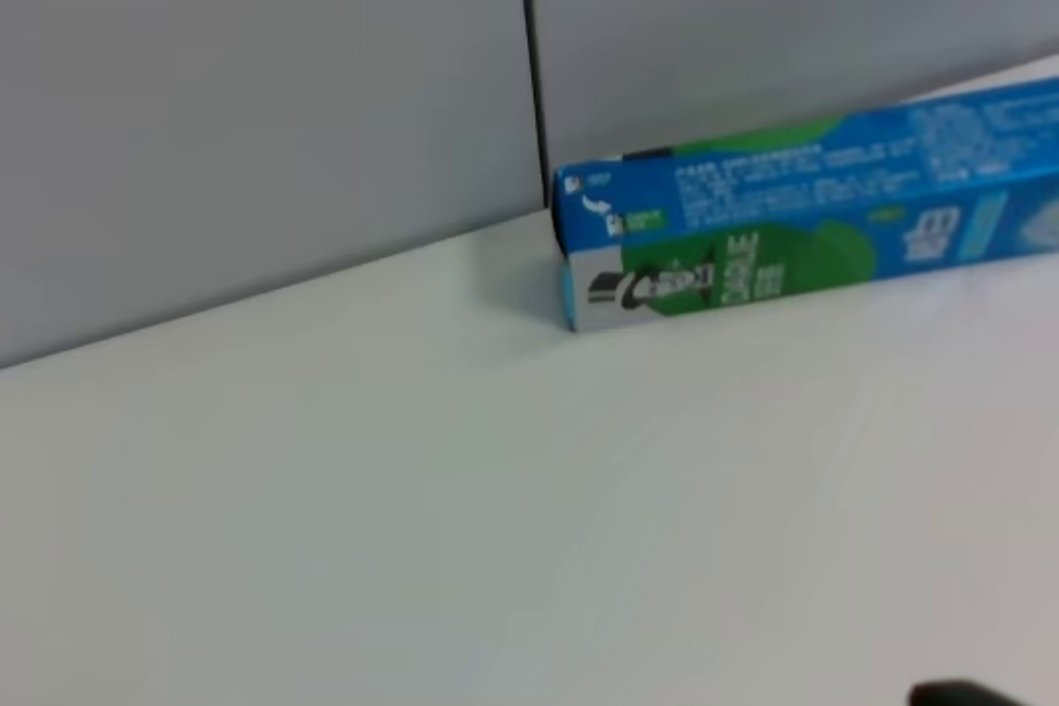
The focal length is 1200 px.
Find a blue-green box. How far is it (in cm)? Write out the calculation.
Location: (802, 227)
Edge pixels: (800, 126), (827, 288)
Apparent size = sqrt((827 - 800)^2 + (288 - 126)^2) = 164 px
True size ≈ 6.6 cm
Depth = focal length * true size / apparent size = 1200 * 6.6 / 164 = 48.3 cm
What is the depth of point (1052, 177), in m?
0.45
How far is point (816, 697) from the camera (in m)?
0.43
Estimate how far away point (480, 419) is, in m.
0.50
